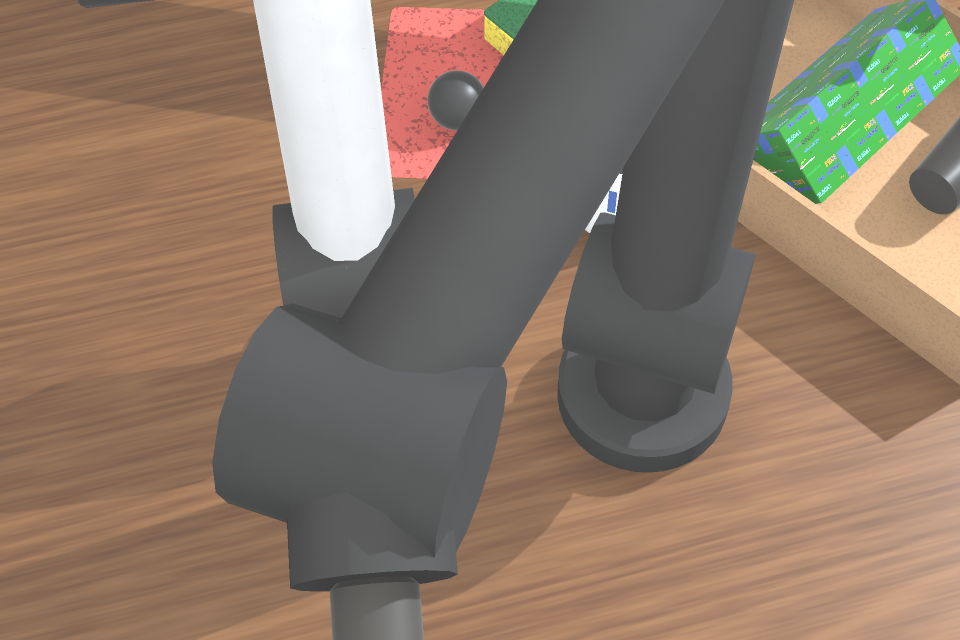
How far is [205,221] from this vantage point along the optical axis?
47.91 inches

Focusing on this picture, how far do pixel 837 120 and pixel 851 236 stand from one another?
0.359 feet

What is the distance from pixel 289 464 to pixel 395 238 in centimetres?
11.9

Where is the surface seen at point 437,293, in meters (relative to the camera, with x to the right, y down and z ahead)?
(-0.020, -0.012, 0.650)

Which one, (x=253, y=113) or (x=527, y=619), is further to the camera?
(x=253, y=113)

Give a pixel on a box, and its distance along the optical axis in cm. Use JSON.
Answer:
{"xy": [857, 96], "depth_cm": 116.5}

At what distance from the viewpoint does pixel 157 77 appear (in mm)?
1303

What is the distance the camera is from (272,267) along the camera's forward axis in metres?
1.191

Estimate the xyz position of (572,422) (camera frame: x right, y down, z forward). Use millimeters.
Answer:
(71, 78, 1081)

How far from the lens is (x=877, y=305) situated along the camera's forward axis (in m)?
1.136

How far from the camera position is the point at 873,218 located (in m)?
1.203

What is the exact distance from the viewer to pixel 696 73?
0.794 meters

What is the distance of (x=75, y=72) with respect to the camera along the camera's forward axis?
1307 millimetres

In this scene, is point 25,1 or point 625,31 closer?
point 625,31

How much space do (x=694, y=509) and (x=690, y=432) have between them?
5.9 cm

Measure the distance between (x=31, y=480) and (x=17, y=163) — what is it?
1.034 ft

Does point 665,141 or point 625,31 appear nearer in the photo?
point 625,31

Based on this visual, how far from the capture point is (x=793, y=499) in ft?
3.520
